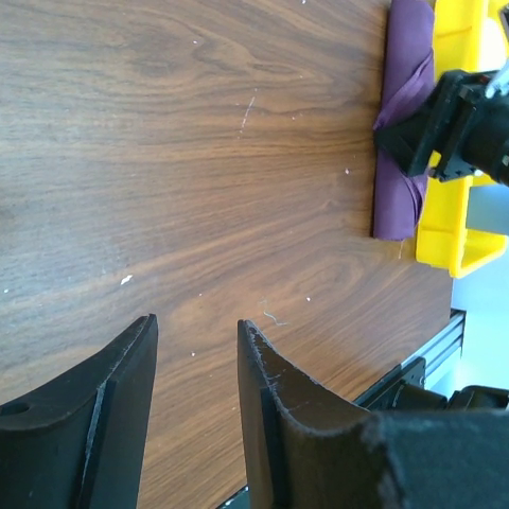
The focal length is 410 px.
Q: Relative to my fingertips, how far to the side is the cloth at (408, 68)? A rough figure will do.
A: Right by 22 centimeters.
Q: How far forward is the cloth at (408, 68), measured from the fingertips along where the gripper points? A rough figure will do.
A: About 37 centimeters.
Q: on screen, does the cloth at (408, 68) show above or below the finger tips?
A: Above.
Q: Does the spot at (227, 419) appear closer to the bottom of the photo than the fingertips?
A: Yes.
